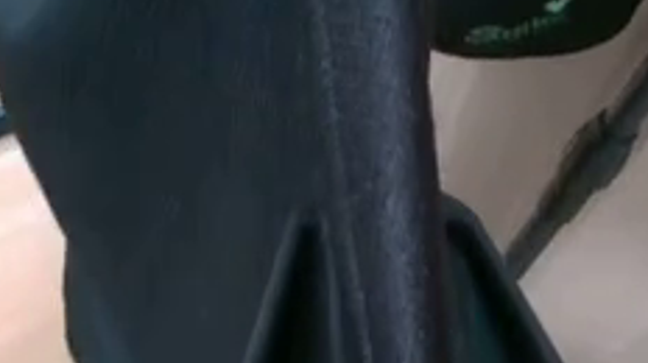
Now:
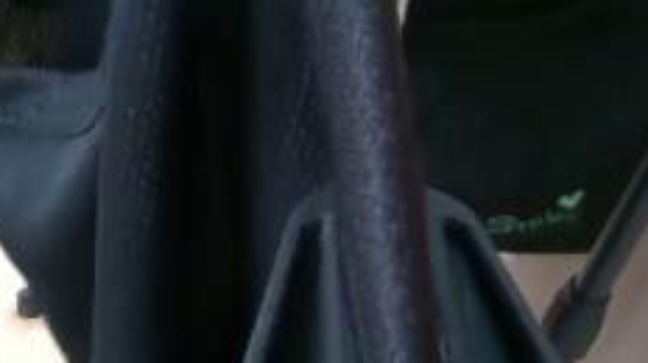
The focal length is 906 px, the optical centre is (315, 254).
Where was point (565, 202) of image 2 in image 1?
[552, 6]
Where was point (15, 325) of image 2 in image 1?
out of view
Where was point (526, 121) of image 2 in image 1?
out of view
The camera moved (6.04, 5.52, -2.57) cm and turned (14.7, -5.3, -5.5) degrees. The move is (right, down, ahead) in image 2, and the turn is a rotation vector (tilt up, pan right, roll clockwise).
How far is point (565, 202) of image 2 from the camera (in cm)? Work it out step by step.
Same point in image 1: (552, 6)
Lens distortion: small
Without the rotation = (552, 6) rotated by (-14.7, 5.3, 5.5) degrees = (647, 268)
Parallax in x = 647 − 565 = 82 px
Pixels from centre = 647 − 315 = 332 px
Depth = (focal length × move right − pixels from centre × move ahead) / parallax = (906 × 6.04 − 332 × (-2.57)) / 82 = (5472.24 − (-853.24)) / 82 = 6325.48 / 82 = 77.1 cm
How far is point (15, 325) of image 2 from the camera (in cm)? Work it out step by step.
Same point in image 1: out of view, so can't triangulate
Estimated depth ≈ 138.4 cm
